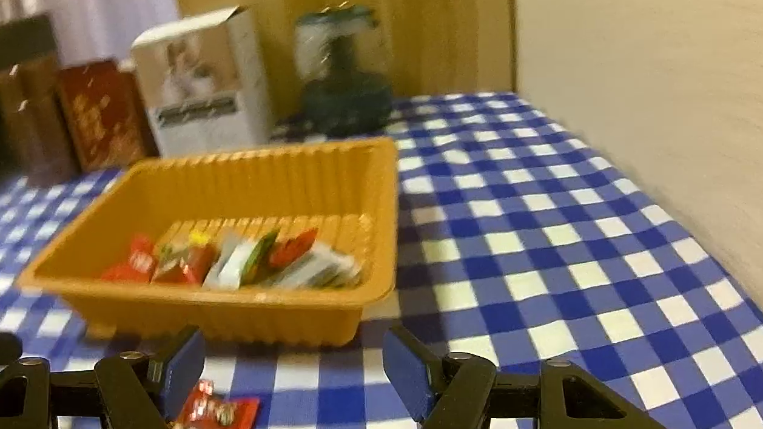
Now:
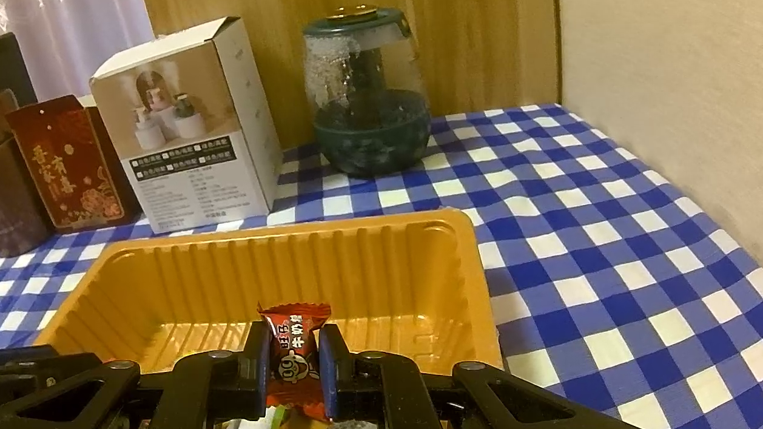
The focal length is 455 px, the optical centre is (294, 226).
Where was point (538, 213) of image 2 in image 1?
[468, 161]
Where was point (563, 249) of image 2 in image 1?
[482, 184]
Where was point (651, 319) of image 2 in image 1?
[545, 229]
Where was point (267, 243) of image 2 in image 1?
[255, 159]
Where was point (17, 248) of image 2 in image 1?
[50, 183]
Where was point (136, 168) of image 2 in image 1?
[159, 117]
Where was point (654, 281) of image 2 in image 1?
[554, 207]
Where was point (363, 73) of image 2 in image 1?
[338, 54]
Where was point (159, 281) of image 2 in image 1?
[173, 190]
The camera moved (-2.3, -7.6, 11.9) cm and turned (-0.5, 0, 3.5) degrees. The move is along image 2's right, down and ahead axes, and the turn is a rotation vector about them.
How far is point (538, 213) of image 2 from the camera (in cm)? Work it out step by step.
Same point in image 1: (468, 161)
Lens distortion: too large to triangulate
Depth ≈ 35.3 cm
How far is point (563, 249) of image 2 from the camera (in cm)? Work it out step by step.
Same point in image 1: (482, 184)
Lens distortion: too large to triangulate
Depth ≈ 30.9 cm
